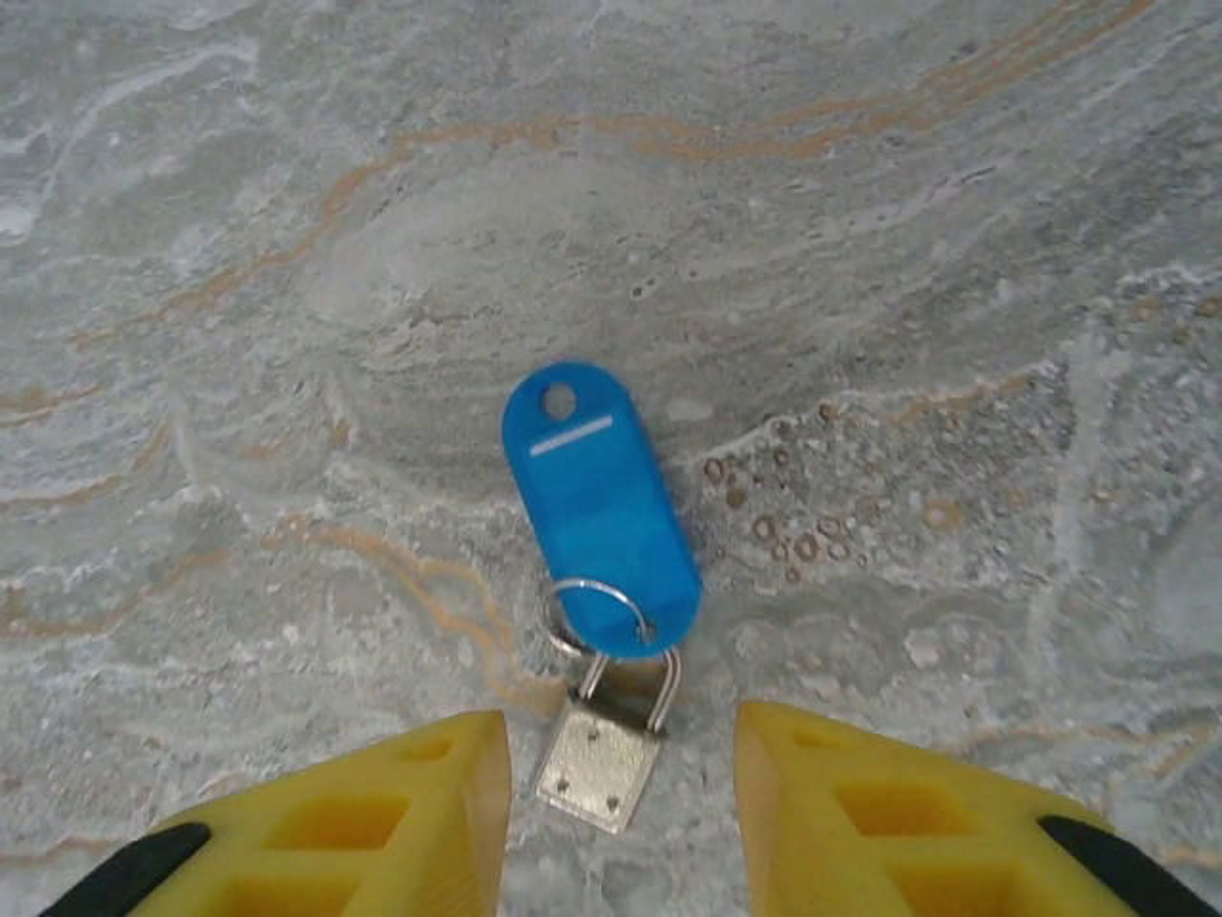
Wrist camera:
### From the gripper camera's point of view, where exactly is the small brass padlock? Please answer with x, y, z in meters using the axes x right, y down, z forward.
(-0.002, 0.049, 0.126)

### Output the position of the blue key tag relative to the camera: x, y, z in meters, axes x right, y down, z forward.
(0.001, 0.016, 0.117)

